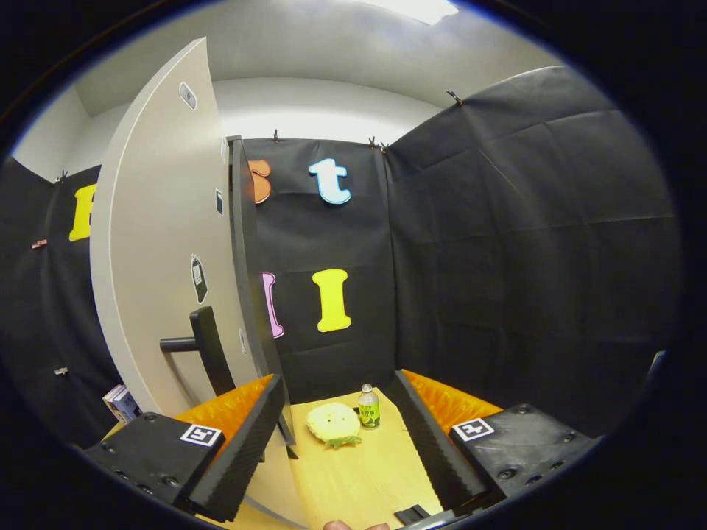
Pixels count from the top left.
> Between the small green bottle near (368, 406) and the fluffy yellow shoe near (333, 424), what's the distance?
10.8 centimetres.
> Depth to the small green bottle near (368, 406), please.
53.6 centimetres.
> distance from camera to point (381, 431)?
51.3 centimetres.
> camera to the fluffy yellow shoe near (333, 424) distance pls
49.8 centimetres.
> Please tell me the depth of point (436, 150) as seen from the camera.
87.4 centimetres.
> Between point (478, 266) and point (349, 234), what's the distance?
57.1 centimetres.
